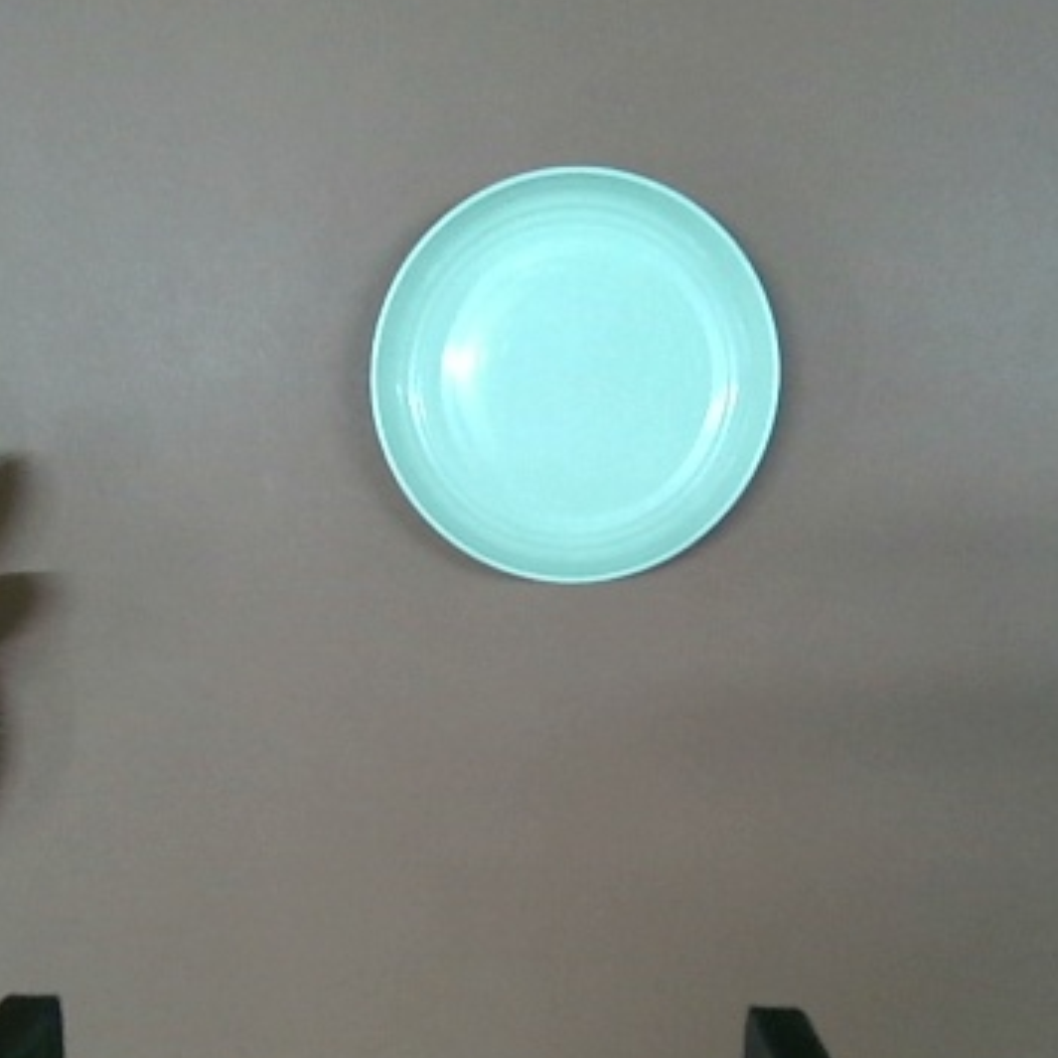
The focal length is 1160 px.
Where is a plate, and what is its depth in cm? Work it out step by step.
Location: (576, 338)
Opposite edges: (576, 168), (576, 582)
Apparent size = 582 - 168 = 414 px
True size: about 20.0 cm
Distance = focal length * true size / apparent size = 1160 * 20.0 / 414 = 56.0 cm
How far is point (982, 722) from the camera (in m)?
0.611
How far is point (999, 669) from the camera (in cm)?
60.5
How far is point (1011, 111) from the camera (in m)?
0.553
